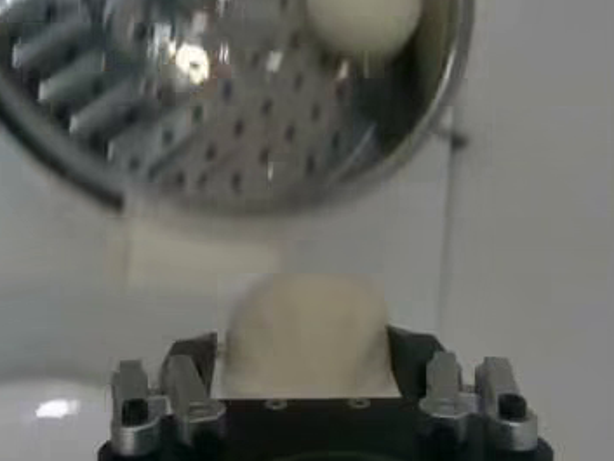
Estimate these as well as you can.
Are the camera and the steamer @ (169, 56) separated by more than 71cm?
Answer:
No
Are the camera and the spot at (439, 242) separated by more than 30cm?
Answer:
Yes
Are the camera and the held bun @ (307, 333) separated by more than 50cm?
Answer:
No
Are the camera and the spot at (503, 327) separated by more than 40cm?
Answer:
Yes
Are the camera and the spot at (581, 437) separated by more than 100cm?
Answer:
No
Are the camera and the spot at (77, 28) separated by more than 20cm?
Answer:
Yes
